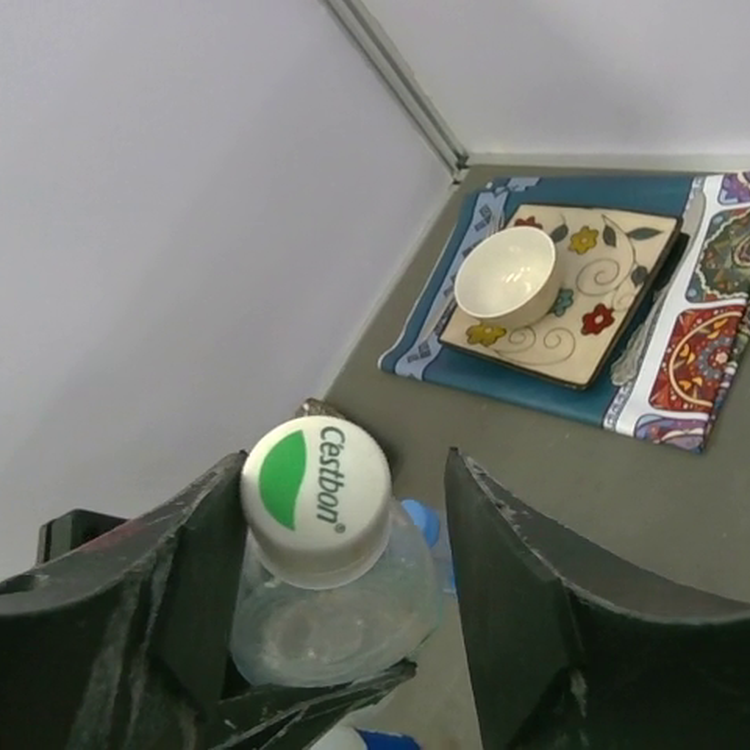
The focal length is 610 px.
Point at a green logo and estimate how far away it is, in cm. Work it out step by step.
Pixel: (282, 472)
Endpoints: (273, 517), (290, 433)
Span in the image = sqrt((290 - 273)^2 + (517 - 433)^2) = 86 px
Real span: about 1.8 cm
Distance = focal length * real span / span in the image = 610 * 1.8 / 86 = 12.8 cm
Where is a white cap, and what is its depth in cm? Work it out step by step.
Pixel: (317, 477)
Endpoints: (316, 416), (316, 588)
Span in the image = 588 - 416 = 172 px
Real span: about 3.6 cm
Distance = focal length * real span / span in the image = 610 * 3.6 / 172 = 12.8 cm
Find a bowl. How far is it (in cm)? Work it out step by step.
Pixel: (508, 280)
Endpoints: (457, 278), (560, 278)
Span in the image = 560 - 457 = 103 px
Real span: about 11.6 cm
Distance = focal length * real span / span in the image = 610 * 11.6 / 103 = 68.7 cm
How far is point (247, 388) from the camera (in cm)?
85.2
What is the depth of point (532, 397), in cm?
63.6
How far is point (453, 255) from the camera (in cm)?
82.7
